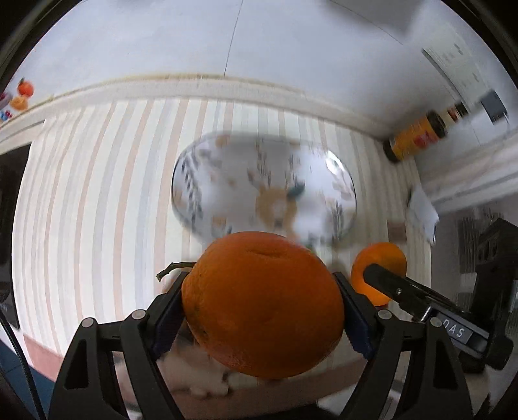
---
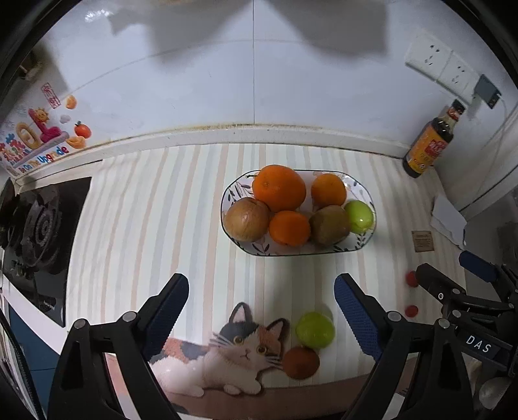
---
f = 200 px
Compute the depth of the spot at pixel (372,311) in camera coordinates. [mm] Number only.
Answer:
70
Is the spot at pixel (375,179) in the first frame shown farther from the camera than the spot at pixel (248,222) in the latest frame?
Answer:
Yep
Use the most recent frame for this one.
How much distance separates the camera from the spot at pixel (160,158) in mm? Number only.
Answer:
390
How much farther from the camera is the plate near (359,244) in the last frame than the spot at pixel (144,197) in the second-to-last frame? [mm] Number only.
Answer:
60
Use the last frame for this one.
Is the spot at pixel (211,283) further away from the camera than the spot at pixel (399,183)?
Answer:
Nope
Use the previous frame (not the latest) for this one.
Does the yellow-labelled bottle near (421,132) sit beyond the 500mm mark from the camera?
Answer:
Nope
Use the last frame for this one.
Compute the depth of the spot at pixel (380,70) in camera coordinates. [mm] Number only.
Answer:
219
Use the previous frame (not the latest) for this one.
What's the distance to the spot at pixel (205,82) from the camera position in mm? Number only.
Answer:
248
